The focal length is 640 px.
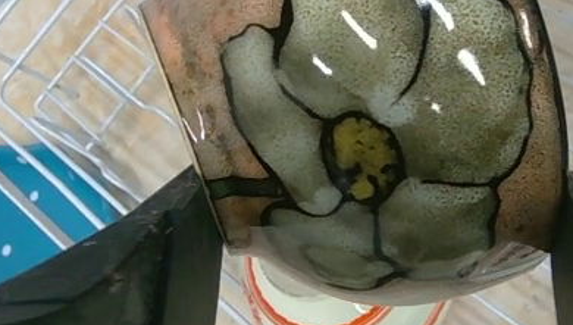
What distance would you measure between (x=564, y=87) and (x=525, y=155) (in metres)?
0.258

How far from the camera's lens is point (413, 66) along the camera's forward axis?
108mm

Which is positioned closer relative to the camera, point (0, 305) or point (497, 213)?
point (0, 305)

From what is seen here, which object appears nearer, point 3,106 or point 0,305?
point 0,305

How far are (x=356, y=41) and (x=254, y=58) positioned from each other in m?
0.019

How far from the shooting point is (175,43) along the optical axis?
129 mm

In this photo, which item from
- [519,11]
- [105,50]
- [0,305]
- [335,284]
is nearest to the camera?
[0,305]

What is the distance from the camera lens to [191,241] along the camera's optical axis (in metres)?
0.116

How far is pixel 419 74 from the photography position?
0.108 meters

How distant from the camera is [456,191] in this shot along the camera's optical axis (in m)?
0.114

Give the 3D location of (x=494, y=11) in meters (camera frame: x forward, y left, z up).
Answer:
(0.104, -0.036, 0.026)

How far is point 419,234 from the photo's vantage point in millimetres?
119

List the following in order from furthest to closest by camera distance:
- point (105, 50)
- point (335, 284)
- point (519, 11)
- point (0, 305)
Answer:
point (105, 50)
point (335, 284)
point (519, 11)
point (0, 305)

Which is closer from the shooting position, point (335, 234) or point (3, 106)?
point (335, 234)

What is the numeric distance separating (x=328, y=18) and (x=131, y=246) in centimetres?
4.9

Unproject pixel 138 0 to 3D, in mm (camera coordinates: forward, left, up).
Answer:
(484, 108, 121)

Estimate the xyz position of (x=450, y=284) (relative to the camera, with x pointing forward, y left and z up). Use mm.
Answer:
(127, -33, -25)

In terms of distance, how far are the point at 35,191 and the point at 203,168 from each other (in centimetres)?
34.7

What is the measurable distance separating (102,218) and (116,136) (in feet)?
0.215

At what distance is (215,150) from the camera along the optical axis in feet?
0.417

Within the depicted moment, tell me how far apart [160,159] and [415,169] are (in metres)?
0.339

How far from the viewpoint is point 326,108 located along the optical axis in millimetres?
114

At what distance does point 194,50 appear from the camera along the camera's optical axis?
0.125 meters
